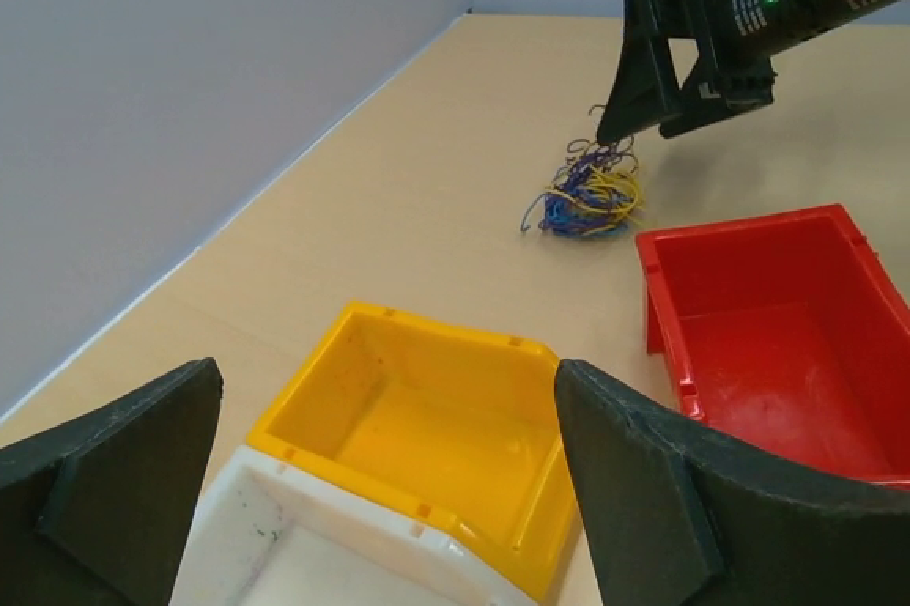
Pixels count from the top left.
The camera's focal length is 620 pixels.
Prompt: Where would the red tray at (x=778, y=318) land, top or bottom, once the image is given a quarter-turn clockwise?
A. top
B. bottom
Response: B.

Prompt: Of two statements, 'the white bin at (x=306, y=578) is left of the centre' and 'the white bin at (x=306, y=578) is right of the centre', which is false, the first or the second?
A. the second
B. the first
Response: A.

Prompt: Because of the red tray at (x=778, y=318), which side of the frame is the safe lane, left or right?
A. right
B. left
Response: B.

